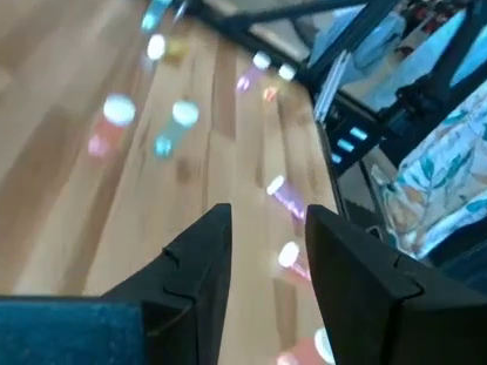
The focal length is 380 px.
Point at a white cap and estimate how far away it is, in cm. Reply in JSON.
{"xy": [119, 110], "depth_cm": 33.6}
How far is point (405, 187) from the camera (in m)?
2.959
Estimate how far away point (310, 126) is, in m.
0.708
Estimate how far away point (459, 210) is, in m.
2.506
